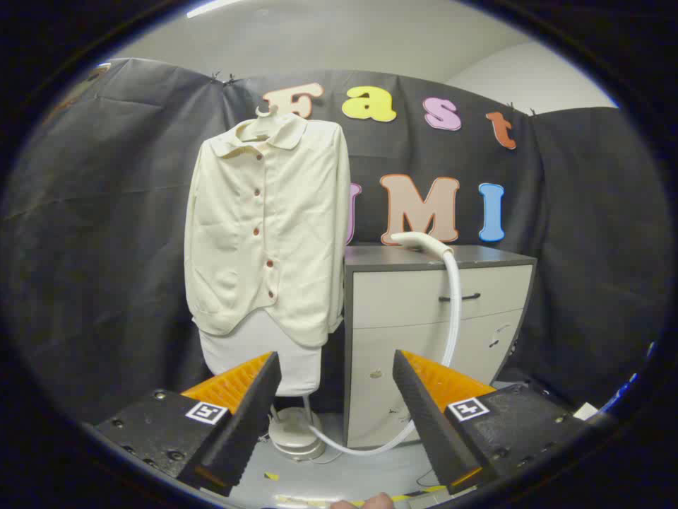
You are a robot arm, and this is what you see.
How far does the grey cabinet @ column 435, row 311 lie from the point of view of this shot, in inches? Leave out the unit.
19.6

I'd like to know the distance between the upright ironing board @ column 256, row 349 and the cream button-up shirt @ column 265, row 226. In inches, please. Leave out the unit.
13.9

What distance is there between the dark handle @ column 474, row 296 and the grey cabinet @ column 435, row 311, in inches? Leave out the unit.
4.2

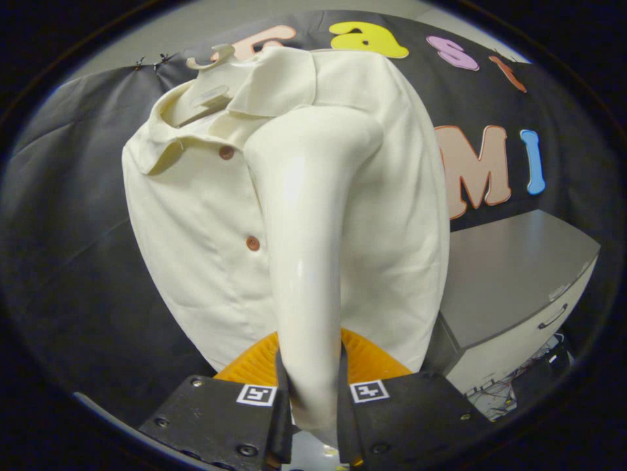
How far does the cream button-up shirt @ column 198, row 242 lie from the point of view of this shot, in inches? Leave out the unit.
8.1

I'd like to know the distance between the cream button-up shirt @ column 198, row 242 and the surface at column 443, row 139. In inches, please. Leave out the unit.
23.8

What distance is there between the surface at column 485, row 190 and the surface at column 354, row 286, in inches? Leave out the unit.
24.0

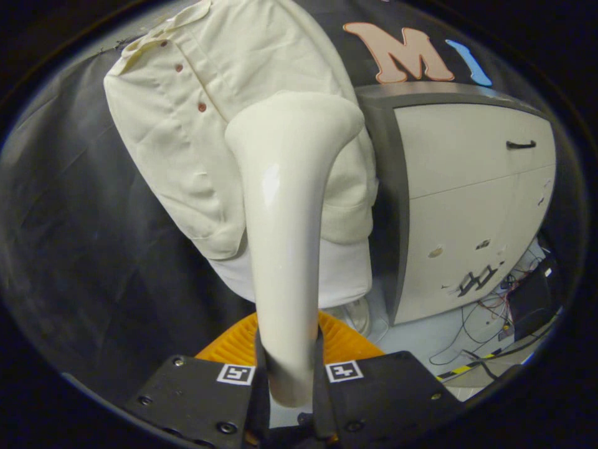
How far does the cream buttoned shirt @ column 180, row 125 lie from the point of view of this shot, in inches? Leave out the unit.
8.2

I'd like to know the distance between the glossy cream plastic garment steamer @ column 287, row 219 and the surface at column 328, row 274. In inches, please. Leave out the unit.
10.2

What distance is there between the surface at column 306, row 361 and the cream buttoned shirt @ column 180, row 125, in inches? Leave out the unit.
12.3

